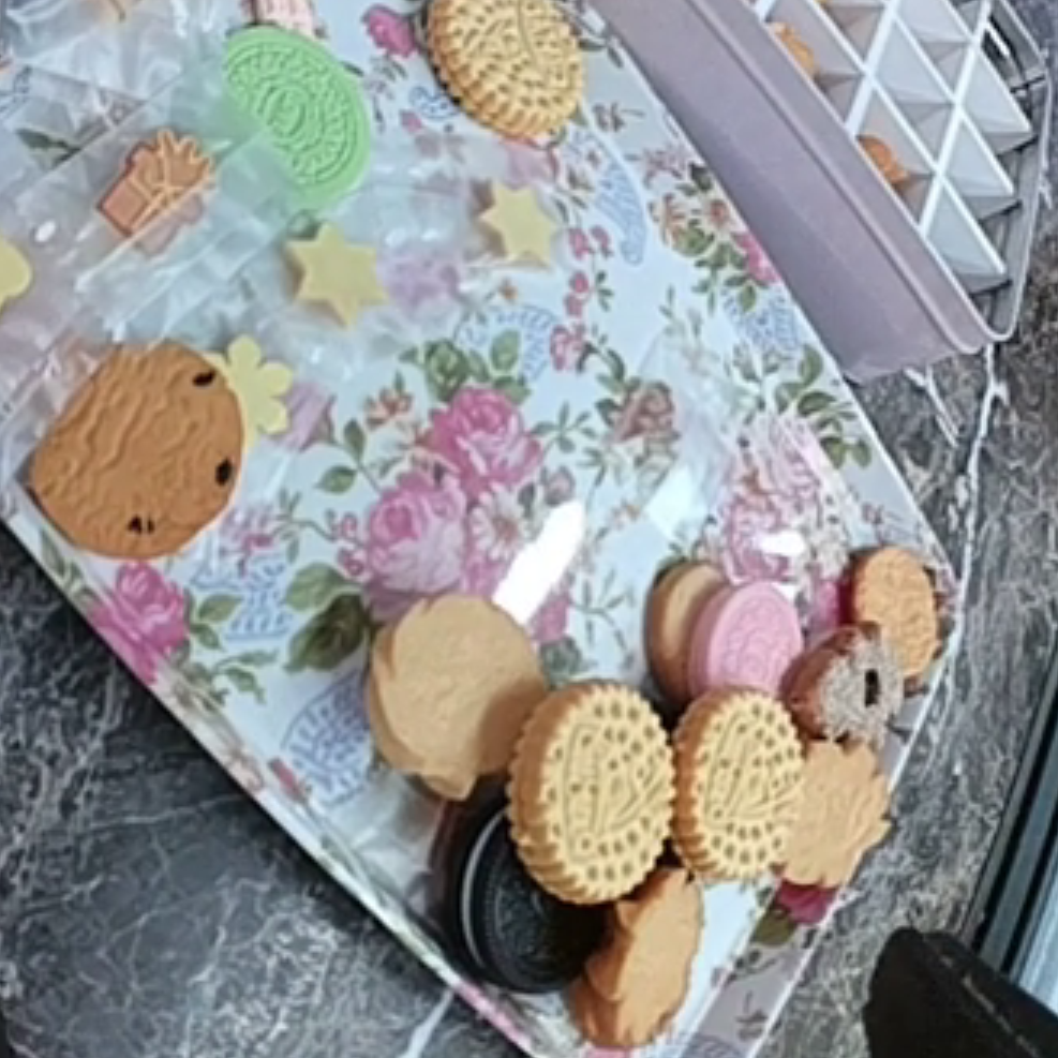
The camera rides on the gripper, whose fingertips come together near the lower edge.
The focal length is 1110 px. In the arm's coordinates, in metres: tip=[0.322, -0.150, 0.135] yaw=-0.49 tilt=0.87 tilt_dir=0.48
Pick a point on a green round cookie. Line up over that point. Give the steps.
Green round cookie: at (300, 91)
Where the gripper would land: (80, 868)
Error right in the picture: about 0.035 m
Error up in the picture: about 0.164 m
Picture right, in the arm's axes = (cos(yaw), sin(yaw)) = (cos(-0.49), sin(-0.49)) = (0.882, -0.471)
Picture up, in the arm's axes = (-sin(yaw), cos(yaw)) = (0.471, 0.882)
Move = error right * picture right + error up * picture up = 0.035 * (0.882, -0.471) + 0.164 * (0.471, 0.882) = (0.108, 0.128) m
Goal = tip + move = (0.322, -0.150) + (0.108, 0.128) = (0.430, -0.022) m
Length of the move = sqrt(0.108^2 + 0.128^2) = 0.167 m
Lined up before moving (within 0.02 m)? 0.167 >= 0.02, so no
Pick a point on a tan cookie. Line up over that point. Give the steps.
Tan cookie: at (136, 467)
Where the gripper would land: (80, 868)
Error right in the picture: about 0.005 m
Error up in the picture: about 0.075 m
Picture right, in the arm's axes = (cos(yaw), sin(yaw)) = (cos(-0.49), sin(-0.49)) = (0.882, -0.471)
Picture up, in the arm's axes = (-sin(yaw), cos(yaw)) = (0.471, 0.882)
Move = error right * picture right + error up * picture up = 0.005 * (0.882, -0.471) + 0.075 * (0.471, 0.882) = (0.040, 0.064) m
Goal = tip + move = (0.322, -0.150) + (0.040, 0.064) = (0.362, -0.086) m
Length of the move = sqrt(0.040^2 + 0.064^2) = 0.075 m
Lined up before moving (within 0.02 m)? 0.075 >= 0.02, so no
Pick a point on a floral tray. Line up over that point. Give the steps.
Floral tray: at (551, 413)
Where the gripper would land: (80, 868)
Error right in the picture: about 0.111 m
Error up in the picture: about 0.104 m
Picture right, in the arm's axes = (cos(yaw), sin(yaw)) = (cos(-0.49), sin(-0.49)) = (0.882, -0.471)
Picture up, in the arm's axes = (-sin(yaw), cos(yaw)) = (0.471, 0.882)
Move = error right * picture right + error up * picture up = 0.111 * (0.882, -0.471) + 0.104 * (0.471, 0.882) = (0.147, 0.039) m
Goal = tip + move = (0.322, -0.150) + (0.147, 0.039) = (0.469, -0.111) m
Length of the move = sqrt(0.147^2 + 0.039^2) = 0.152 m
Lined up before moving (within 0.02 m)? 0.152 >= 0.02, so no
